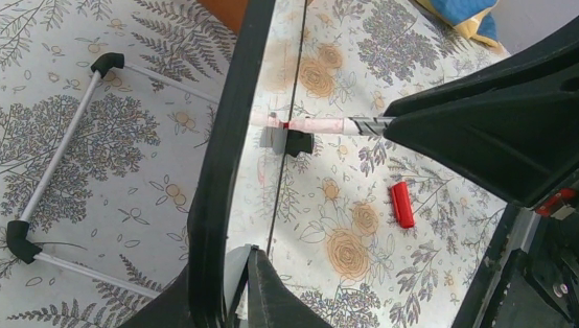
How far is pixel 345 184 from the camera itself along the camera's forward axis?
38.6 centimetres

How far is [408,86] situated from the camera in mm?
508

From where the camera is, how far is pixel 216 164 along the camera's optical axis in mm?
81

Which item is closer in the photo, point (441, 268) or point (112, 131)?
point (112, 131)

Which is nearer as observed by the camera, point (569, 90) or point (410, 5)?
point (569, 90)

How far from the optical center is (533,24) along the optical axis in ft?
2.368

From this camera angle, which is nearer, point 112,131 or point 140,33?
point 112,131

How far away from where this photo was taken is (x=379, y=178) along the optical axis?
41.4cm

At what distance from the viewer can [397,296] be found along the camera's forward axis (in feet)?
1.178

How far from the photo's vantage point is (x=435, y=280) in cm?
39.1

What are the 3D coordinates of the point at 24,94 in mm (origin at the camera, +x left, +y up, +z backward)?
(166, 44, -268)

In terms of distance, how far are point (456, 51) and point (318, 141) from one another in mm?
306

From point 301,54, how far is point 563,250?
342 millimetres

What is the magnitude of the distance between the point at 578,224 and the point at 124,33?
47.7cm

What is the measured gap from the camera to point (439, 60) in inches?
22.48

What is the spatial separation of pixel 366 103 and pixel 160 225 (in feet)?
0.831

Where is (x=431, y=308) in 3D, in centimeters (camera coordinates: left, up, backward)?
(-11.4, -11.9, -37.2)

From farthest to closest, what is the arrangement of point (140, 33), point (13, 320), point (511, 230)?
1. point (511, 230)
2. point (140, 33)
3. point (13, 320)

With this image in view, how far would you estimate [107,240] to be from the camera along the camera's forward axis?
10.00 inches

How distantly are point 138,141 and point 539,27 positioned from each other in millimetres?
655

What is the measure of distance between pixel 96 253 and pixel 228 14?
0.775ft

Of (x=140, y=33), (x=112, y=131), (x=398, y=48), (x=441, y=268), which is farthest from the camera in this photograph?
(x=398, y=48)

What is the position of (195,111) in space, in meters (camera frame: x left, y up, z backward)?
(0.071, 0.039, -0.336)
